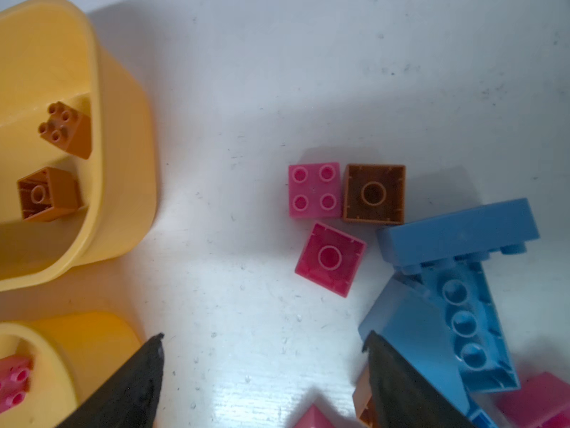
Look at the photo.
Input: Compared with the blue bricks, which side edge of the frame is the stud-up pink brick near 314,189 closer to, left or right?
Output: Left.
Input: If I drag the stud-up pink brick near 314,189 straight away from the blue bricks, which way does it move in the image, right or left?
Output: Left.
Input: When handing tools across in bottom-to-top image order, which of the stud-up pink brick near 314,189 or the blue bricks passes over last?
Output: The stud-up pink brick.
Input: If the image were flipped top to bottom before planning, on which side, left or right, would the upturned brown brick near 373,193 appear?
Output: Right.
